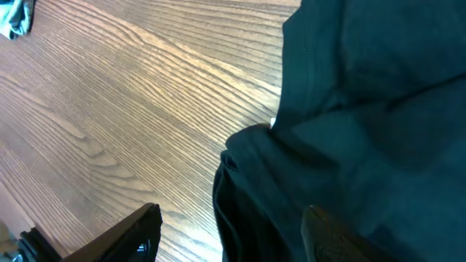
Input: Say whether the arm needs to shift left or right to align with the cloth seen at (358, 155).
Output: right
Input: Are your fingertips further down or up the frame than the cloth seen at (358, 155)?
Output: down
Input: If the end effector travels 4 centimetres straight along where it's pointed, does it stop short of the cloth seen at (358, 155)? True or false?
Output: true
